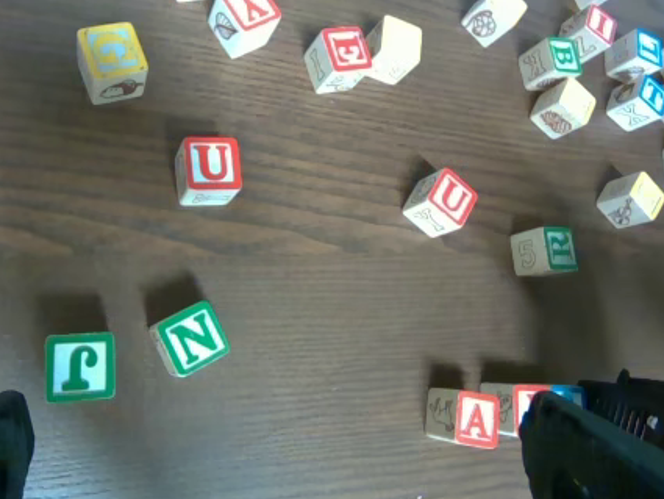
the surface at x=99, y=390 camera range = 223 mm.
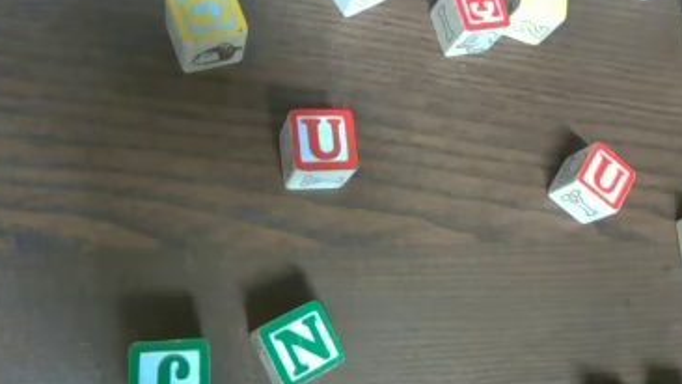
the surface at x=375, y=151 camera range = 324 mm.
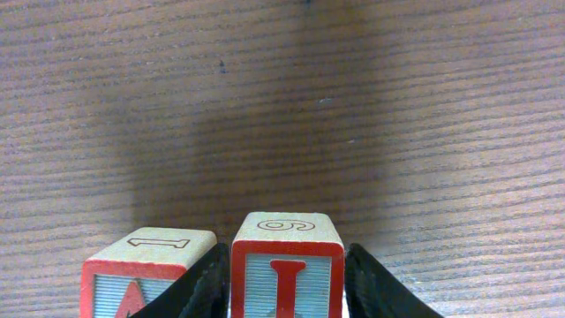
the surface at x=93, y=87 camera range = 103 mm.
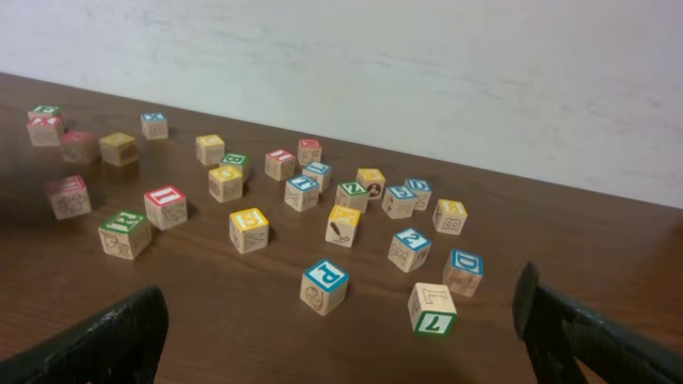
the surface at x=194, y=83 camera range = 613 mm.
